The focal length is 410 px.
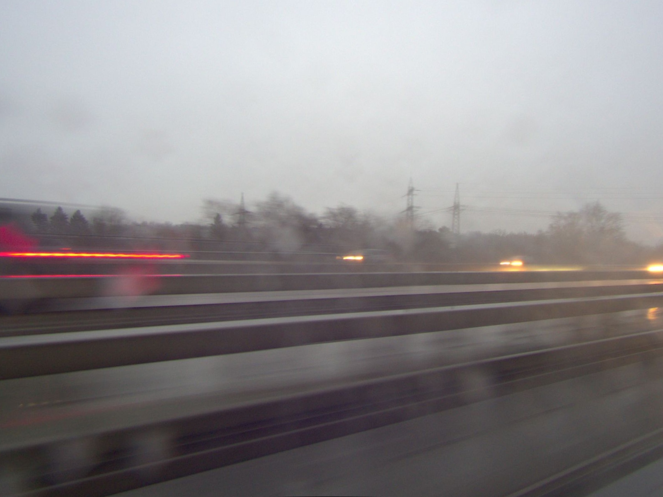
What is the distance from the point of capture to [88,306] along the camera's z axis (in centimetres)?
337

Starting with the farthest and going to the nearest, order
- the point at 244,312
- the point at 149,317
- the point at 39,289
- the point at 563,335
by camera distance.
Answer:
the point at 563,335
the point at 244,312
the point at 149,317
the point at 39,289

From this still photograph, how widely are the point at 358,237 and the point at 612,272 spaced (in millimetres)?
34704

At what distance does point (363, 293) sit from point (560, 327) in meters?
3.63

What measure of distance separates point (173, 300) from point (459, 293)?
3.50 m

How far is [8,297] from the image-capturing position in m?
2.85

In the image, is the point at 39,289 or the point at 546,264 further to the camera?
the point at 546,264

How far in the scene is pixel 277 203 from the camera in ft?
137

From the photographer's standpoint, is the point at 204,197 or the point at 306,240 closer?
the point at 204,197

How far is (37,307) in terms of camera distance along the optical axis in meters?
3.10

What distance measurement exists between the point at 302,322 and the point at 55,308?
2.29 meters

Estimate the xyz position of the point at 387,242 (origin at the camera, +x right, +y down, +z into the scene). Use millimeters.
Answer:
(6335, -694, 46356)

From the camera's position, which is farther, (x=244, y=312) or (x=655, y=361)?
(x=655, y=361)

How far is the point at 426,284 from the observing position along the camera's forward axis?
5197 millimetres

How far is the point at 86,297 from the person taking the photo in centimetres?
307

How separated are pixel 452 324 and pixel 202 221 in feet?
12.8

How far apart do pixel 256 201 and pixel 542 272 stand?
37938 mm

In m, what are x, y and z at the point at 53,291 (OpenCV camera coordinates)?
(-2.04, 0.30, 2.98)

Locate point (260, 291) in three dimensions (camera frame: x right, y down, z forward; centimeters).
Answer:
(-67, 39, 384)

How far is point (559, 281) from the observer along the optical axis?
22.5 feet

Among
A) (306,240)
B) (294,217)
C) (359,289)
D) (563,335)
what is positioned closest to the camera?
(359,289)

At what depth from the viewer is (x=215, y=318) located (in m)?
3.95

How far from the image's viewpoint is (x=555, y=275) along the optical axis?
20.5 feet
